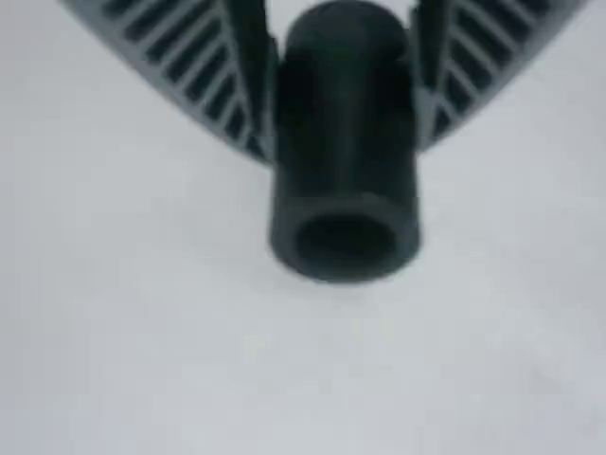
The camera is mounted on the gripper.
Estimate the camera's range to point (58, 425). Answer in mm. That's 259 mm.
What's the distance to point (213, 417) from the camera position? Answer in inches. 10.3 in or so.
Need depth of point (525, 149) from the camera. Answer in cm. Close to 21.2 cm.
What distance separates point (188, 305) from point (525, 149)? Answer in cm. I get 19.3 cm.
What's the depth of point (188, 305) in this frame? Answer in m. Around 0.236 m.
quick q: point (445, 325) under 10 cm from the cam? No.
